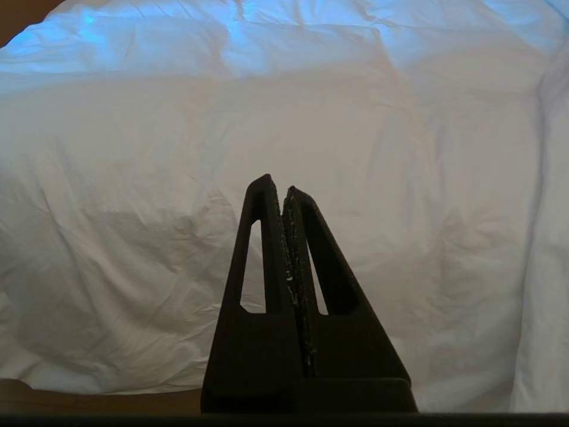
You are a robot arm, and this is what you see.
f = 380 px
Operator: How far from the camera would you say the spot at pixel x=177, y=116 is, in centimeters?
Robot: 54.7
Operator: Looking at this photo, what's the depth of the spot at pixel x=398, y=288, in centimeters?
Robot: 48.4
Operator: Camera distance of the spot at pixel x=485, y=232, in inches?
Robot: 19.0
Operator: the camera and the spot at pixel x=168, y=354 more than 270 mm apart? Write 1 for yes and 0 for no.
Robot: 1
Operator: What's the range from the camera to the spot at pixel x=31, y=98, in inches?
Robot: 21.4
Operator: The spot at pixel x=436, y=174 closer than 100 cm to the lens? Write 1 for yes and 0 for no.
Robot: 1
